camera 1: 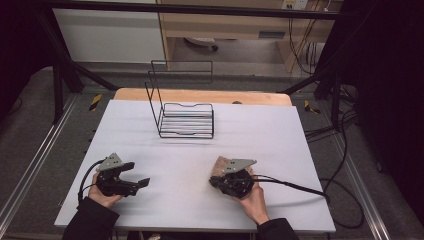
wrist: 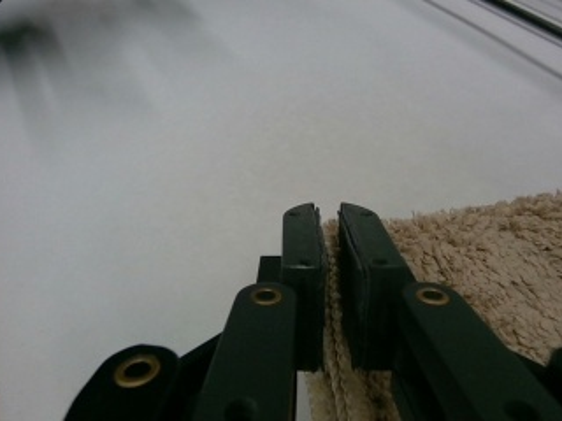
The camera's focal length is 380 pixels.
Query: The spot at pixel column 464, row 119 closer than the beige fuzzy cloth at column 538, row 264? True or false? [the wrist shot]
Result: False
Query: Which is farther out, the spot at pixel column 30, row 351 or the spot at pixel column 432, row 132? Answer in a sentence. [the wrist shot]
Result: For the spot at pixel column 30, row 351 versus the spot at pixel column 432, row 132, the deeper object is the spot at pixel column 432, row 132.
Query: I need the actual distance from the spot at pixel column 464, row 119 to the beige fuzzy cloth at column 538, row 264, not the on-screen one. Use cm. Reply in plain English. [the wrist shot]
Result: Straight-line distance, the spot at pixel column 464, row 119 to the beige fuzzy cloth at column 538, row 264: 10.6cm.
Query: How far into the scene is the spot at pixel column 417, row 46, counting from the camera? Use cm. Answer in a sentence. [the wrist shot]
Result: Relative to the camera, the spot at pixel column 417, row 46 sits at a depth of 22.1cm.
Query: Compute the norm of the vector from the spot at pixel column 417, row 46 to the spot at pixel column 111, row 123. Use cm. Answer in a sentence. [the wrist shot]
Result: The straight-line distance between the spot at pixel column 417, row 46 and the spot at pixel column 111, row 123 is 18.2cm.
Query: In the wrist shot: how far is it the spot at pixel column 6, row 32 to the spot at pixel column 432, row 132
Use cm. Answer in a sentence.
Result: distance from the spot at pixel column 6, row 32 to the spot at pixel column 432, row 132 is roughly 32.3cm
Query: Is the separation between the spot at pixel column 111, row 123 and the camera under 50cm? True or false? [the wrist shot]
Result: True
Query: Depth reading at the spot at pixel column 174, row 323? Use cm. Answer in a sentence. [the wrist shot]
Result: Relative to the camera, the spot at pixel column 174, row 323 sits at a depth of 14.7cm.
